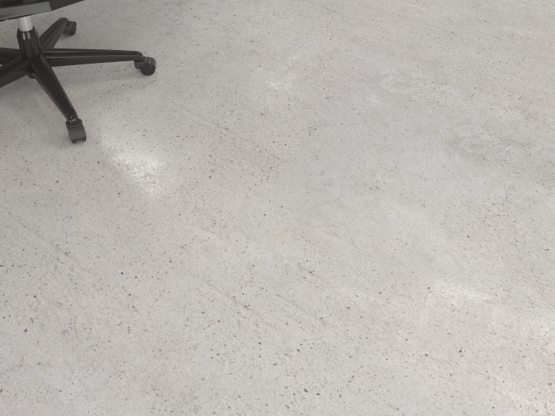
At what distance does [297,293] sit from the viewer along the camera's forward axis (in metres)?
1.67

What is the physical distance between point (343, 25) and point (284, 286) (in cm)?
145

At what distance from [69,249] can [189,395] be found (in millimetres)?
552

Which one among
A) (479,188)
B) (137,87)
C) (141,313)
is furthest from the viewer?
(137,87)

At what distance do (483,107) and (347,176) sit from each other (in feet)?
2.14

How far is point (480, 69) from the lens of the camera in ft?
8.27

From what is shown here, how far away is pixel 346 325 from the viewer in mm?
1606

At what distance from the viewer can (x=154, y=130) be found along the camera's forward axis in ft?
7.06

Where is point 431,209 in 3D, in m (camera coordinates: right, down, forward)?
(0.44, 0.00, 1.92)

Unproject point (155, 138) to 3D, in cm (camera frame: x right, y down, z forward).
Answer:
(-39, -23, 212)

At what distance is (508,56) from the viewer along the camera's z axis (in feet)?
8.53

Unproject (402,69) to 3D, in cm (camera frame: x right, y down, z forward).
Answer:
(47, -53, 250)

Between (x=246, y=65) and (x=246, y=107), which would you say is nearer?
(x=246, y=107)

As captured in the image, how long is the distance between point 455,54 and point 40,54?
1.56 m

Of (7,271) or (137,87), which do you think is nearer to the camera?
(7,271)

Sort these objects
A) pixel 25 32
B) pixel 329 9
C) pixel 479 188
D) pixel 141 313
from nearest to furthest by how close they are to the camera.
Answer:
pixel 141 313 < pixel 479 188 < pixel 25 32 < pixel 329 9

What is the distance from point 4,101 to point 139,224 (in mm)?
802

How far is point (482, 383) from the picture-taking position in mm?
1504

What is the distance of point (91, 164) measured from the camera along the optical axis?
201 centimetres

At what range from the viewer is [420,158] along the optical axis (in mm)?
2094

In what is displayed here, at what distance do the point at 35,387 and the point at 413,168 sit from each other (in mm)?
1235

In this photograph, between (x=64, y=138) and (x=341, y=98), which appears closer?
(x=64, y=138)

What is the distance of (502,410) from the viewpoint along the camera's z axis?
4.78ft
